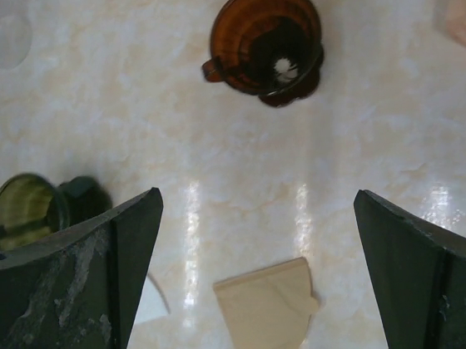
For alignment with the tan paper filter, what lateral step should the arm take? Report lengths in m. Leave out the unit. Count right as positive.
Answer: +0.007
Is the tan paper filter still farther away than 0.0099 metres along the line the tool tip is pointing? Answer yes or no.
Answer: Yes.
